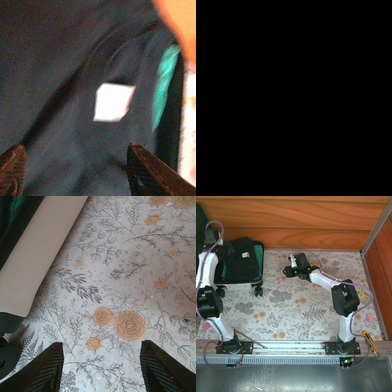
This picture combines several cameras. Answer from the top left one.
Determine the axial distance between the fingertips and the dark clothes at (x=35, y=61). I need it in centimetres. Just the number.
12.6
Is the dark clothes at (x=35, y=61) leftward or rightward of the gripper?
left
